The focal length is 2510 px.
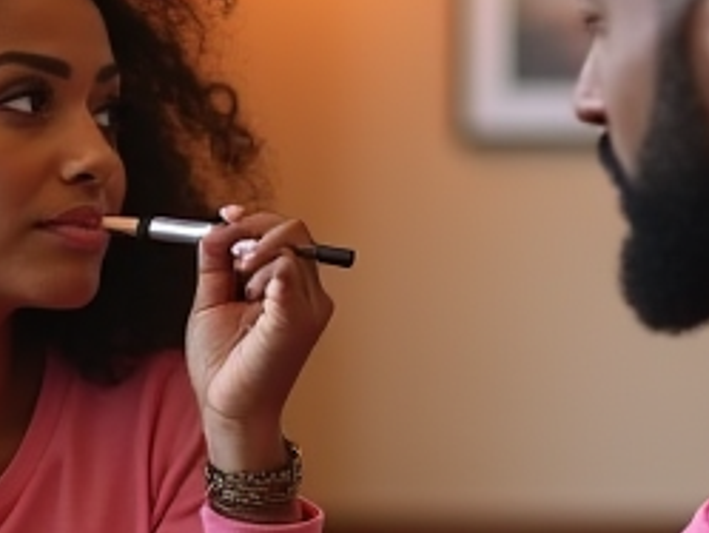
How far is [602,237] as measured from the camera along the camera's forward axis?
4507 mm

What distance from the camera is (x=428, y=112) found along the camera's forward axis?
14.9 ft

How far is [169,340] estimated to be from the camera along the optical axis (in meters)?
2.04

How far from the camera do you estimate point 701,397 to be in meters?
4.49

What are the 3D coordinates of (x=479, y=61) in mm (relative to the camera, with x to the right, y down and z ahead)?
(224, -367, 4512)

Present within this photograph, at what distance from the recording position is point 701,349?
177 inches

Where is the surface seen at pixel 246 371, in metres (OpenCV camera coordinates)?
(-0.08, 0.08, 1.82)

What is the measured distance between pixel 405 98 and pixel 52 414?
103 inches

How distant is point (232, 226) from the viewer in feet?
6.35

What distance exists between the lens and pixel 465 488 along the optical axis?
14.9 feet

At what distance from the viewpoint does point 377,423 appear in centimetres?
454

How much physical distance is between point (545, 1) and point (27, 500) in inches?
108

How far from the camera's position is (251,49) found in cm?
452

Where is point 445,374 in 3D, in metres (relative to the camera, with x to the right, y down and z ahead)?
(0.16, 0.20, 4.53)

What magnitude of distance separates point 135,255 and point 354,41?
247cm

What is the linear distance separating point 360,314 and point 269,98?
42 cm
